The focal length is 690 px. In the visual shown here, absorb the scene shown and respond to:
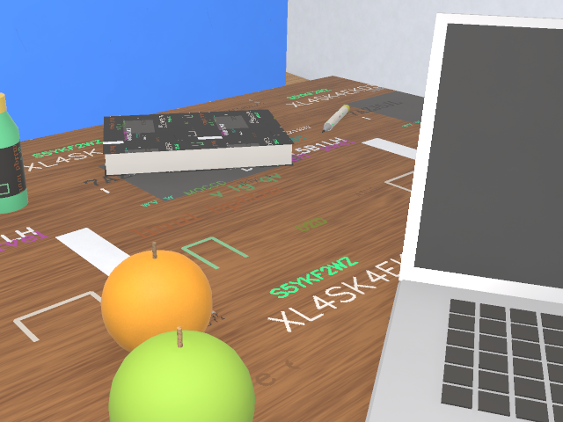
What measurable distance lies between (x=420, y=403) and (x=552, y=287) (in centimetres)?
15.8

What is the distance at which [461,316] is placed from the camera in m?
0.451

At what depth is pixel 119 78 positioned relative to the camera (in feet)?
3.281

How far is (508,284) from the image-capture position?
48.0cm

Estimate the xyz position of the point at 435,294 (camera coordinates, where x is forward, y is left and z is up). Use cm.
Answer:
(47.6, -10.5, -5.7)

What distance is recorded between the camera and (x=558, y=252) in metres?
0.477

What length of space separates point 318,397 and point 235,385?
90 mm

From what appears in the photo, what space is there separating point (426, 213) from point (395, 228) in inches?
4.02

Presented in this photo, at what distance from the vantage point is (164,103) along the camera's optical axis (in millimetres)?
1070

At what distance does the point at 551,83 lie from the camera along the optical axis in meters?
0.502

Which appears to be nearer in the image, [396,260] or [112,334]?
[112,334]

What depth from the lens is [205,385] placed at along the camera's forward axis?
0.308 metres

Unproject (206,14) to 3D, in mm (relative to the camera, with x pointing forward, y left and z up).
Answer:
(1072, 117, 307)

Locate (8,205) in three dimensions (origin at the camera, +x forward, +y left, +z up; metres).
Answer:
(0.609, 0.245, 0.005)

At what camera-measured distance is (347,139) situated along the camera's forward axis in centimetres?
82.7

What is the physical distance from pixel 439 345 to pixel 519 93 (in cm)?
20.0

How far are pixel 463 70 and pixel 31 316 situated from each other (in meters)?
0.355

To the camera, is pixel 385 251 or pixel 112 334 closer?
pixel 112 334

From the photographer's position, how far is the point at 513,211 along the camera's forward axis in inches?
19.25

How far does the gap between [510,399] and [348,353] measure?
0.099 meters
